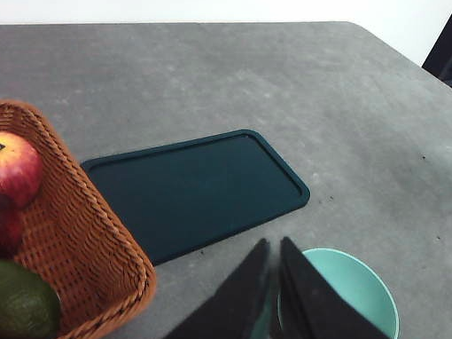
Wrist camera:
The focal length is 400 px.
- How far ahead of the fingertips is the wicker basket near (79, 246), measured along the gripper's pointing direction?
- 22cm
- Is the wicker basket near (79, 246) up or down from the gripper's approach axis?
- down
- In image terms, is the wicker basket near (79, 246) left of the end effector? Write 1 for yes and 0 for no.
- 1
